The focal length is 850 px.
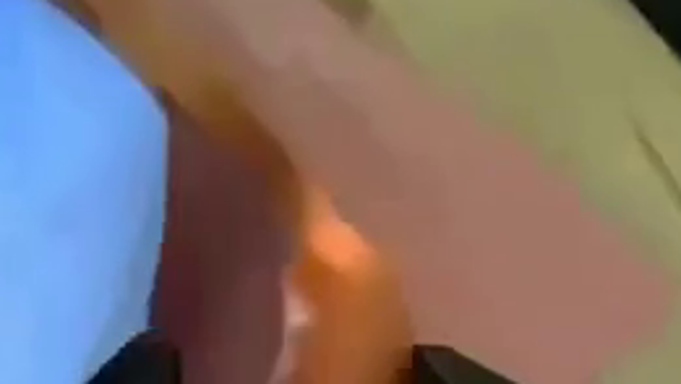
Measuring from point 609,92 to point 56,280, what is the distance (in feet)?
0.413

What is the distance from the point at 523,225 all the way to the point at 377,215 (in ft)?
0.096

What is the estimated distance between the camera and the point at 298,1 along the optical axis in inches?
8.14

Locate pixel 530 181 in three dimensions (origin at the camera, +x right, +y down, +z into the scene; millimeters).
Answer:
(39, -2, 184)

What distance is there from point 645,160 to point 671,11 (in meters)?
0.039

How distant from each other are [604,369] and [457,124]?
2.34 inches

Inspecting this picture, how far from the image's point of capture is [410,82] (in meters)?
0.196

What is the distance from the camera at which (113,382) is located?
0.087 m

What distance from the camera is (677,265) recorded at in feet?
0.577

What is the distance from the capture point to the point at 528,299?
0.170 m

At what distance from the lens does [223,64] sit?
0.640ft

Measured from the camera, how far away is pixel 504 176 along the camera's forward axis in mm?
184

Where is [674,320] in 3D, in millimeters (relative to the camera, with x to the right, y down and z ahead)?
(62, 25, 170)

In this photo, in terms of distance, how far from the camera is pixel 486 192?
182 millimetres

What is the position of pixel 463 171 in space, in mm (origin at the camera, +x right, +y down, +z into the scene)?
(25, -4, 185)

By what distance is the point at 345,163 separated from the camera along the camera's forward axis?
18.4 centimetres
